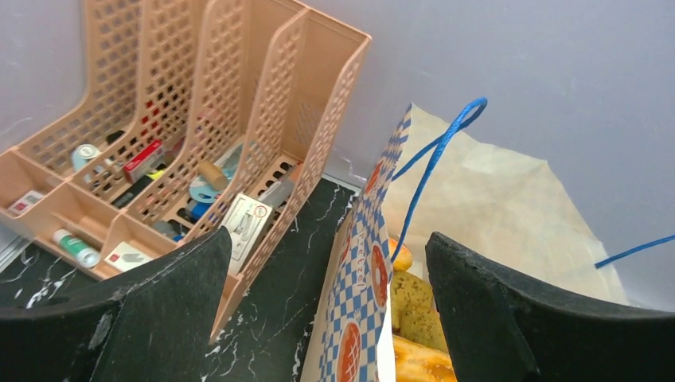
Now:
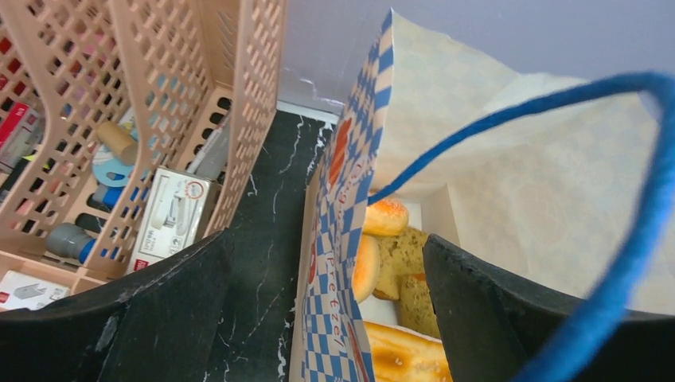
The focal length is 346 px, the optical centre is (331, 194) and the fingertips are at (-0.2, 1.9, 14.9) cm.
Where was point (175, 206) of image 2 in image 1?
[245, 220]
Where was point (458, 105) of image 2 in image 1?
[446, 161]
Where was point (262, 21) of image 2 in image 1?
[336, 106]
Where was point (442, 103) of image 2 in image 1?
[437, 160]
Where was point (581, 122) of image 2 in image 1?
[523, 184]
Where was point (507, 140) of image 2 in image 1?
[481, 196]
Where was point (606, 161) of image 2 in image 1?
[539, 209]
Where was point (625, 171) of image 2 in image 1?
[550, 213]
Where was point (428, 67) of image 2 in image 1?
[430, 136]
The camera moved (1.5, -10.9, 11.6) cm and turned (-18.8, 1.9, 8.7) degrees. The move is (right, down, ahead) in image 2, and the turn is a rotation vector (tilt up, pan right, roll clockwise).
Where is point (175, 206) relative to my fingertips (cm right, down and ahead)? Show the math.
In image 1: (245, 220)
Lens distortion: small
With the camera's turn undone = (245, 220) rotated by (18.8, -1.9, -8.7) degrees = (227, 119)
Disparity in y = 119 - 206 = -87 px
Pixels from centre = 119 - 194 = -75 px
Depth = (focal length × move down - pixels from centre × move ahead) / disparity = (346 × (-10.9) - (-75) × 11.6) / (-87) = (-3771.4 - (-870)) / (-87) = -2901.4 / (-87) = 33.3 cm
Right of the camera = (x - centre x) × depth / focal length = (175 - 331) × 33.3 / 346 = -15.0 cm
Down from the camera = (y - centre y) × depth / focal length = (206 - 194) × 33.3 / 346 = 1.2 cm
Offset = (right, down, depth) - fingertips = (-15.0, 1.2, 33.3) - (-0.2, 1.9, 14.9) = (-14.8, -0.7, 18.4) cm
Would the fingertips close on that exact spot? no
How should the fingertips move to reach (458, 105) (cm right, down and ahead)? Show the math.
In image 1: (446, 161)
Lens distortion: small
With the camera's turn undone = (446, 161) rotated by (18.8, -1.9, -8.7) degrees = (428, 21)
Disparity in y = 21 - 105 = -84 px
Pixels from centre = 21 - 194 = -173 px
Depth = (focal length × move down - pixels from centre × move ahead) / disparity = (346 × (-10.9) - (-173) × 11.6) / (-84) = (-3771.4 - (-2006.8)) / (-84) = -1764.6 / (-84) = 21.0 cm
Right of the camera = (x - centre x) × depth / focal length = (458 - 331) × 21.0 / 346 = 7.7 cm
Down from the camera = (y - centre y) × depth / focal length = (105 - 194) × 21.0 / 346 = -5.4 cm
Offset = (right, down, depth) - fingertips = (7.7, -5.4, 21.0) - (-0.2, 1.9, 14.9) = (7.9, -7.3, 6.1) cm
Would the fingertips close on that exact spot? no
